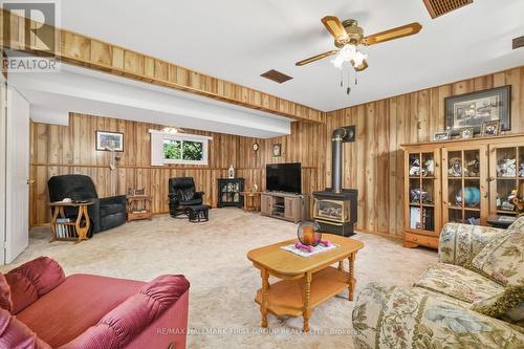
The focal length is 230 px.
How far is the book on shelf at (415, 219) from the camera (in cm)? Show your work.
Edges: (415, 207), (414, 229)
Actual size ≈ 34.2 cm
Size in pixels = √((415 − 414)² + (229 − 207)²) = 22 px
Distance = focal length × actual size ÷ size in pixels = 230 × 34.2 ÷ 22 = 357.5 cm
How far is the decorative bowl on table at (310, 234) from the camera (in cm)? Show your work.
Edges: (309, 220), (309, 245)
Actual size ≈ 22.3 cm
Size in pixels = 245 − 220 = 25 px
Distance = focal length × actual size ÷ size in pixels = 230 × 22.3 ÷ 25 = 205.2 cm
